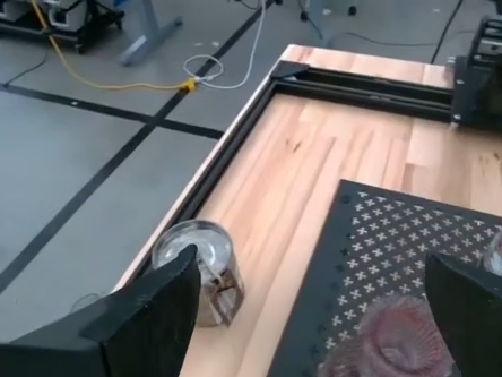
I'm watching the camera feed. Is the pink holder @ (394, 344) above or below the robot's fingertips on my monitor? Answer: below
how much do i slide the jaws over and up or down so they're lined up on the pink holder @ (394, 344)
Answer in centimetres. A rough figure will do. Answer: right 4; down 5
